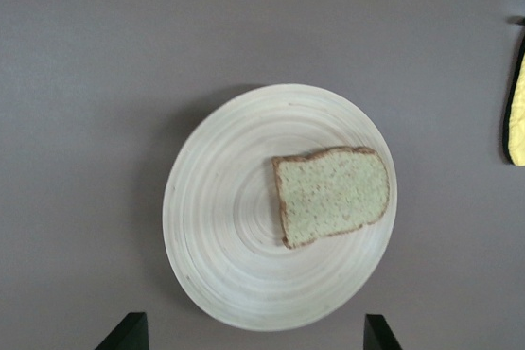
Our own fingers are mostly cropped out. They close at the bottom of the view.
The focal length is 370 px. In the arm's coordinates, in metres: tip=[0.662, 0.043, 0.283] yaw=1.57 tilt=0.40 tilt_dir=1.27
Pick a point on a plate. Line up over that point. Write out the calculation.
Plate: at (233, 264)
Going straight down, the gripper lands at: (181, 211)
Offset right in the image ≈ 0.059 m
Offset up in the image ≈ -0.077 m
Image right, in the arm's axes = (cos(yaw), sin(yaw)) = (cos(1.57), sin(1.57)) = (0.001, 1.000)
Image up, in the arm's axes = (-sin(yaw), cos(yaw)) = (-1.000, 0.001)
Move = offset right * image right + offset up * image up = 0.059 * (0.001, 1.000) + (-0.077) * (-1.000, 0.001) = (0.077, 0.059) m
Goal = tip + move = (0.662, 0.043) + (0.077, 0.059) = (0.739, 0.102) m
Length of the move = sqrt(0.077^2 + 0.059^2) = 0.097 m
Lined up before the move (within 0.02 m)? 0.097 >= 0.02, so no
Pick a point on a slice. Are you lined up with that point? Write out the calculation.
Slice: at (334, 190)
Going straight down, the gripper lands at: (181, 211)
Offset right in the image ≈ 0.186 m
Offset up in the image ≈ 0.008 m
Image right, in the arm's axes = (cos(yaw), sin(yaw)) = (cos(1.57), sin(1.57)) = (0.001, 1.000)
Image up, in the arm's axes = (-sin(yaw), cos(yaw)) = (-1.000, 0.001)
Move = offset right * image right + offset up * image up = 0.186 * (0.001, 1.000) + 0.008 * (-1.000, 0.001) = (-0.008, 0.186) m
Goal = tip + move = (0.662, 0.043) + (-0.008, 0.186) = (0.654, 0.229) m
Length of the move = sqrt((-0.008)^2 + 0.186^2) = 0.186 m
Lined up (within 0.02 m)? 0.186 >= 0.02, so no
